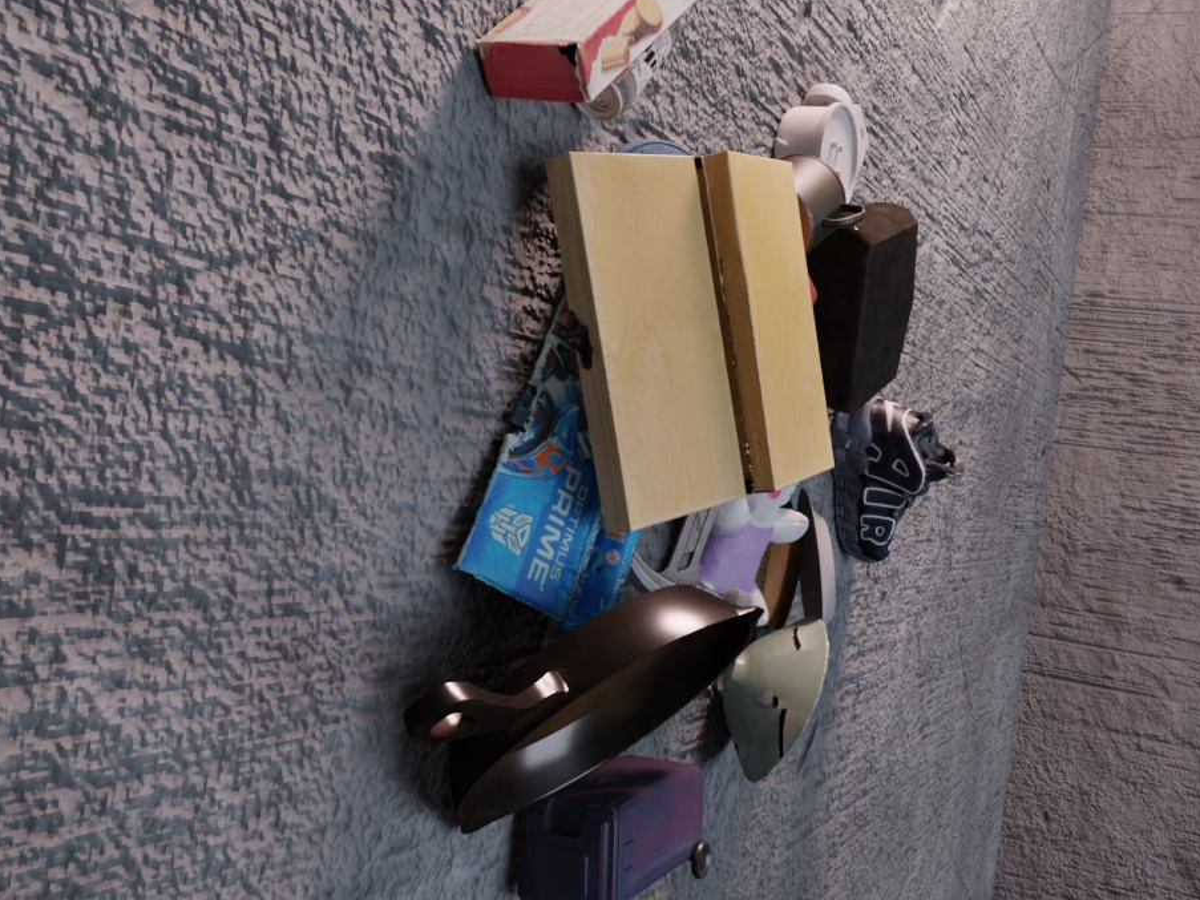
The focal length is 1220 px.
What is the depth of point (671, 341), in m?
0.843
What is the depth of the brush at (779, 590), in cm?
125.9
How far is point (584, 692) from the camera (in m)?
0.728
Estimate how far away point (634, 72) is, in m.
0.839
